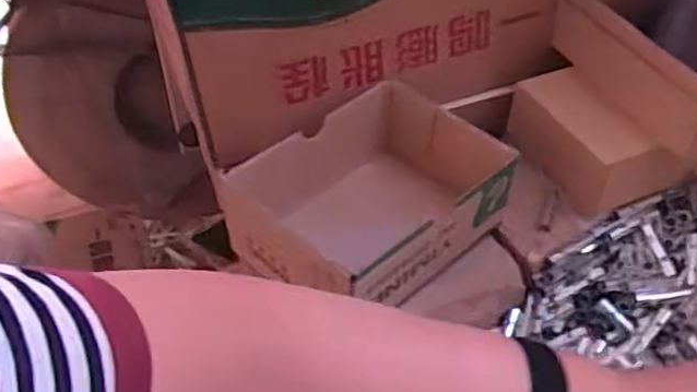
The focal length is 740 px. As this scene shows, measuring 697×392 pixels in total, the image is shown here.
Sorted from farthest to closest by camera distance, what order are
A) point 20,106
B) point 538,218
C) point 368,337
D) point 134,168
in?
1. point 134,168
2. point 20,106
3. point 538,218
4. point 368,337

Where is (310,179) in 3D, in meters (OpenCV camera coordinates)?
(-0.030, -0.013, 0.596)

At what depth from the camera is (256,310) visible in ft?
1.144

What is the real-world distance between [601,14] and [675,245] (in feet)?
0.630

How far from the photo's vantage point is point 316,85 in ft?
1.979

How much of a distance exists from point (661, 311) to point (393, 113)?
25.8 centimetres

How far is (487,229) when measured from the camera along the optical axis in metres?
0.592

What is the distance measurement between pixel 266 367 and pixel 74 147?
88.1 cm

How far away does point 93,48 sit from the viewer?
39.56 inches

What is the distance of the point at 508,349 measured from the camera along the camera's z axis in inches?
15.45

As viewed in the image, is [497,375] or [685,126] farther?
[685,126]

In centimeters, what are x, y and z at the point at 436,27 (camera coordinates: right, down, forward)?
(7.3, -14.0, 61.3)

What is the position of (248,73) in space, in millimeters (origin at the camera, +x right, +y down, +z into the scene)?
(-78, -95, 574)

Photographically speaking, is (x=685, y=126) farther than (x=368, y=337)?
Yes

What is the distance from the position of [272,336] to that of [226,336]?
0.023 metres

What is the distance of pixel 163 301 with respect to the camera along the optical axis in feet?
1.090

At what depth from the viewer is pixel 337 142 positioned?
0.607m

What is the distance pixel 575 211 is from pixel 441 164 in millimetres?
115

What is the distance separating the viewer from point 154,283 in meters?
0.344

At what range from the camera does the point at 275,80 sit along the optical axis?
58.8cm

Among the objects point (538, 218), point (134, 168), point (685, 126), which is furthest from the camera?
point (134, 168)

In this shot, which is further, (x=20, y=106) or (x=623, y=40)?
(x=20, y=106)

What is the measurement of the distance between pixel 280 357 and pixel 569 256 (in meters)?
0.309
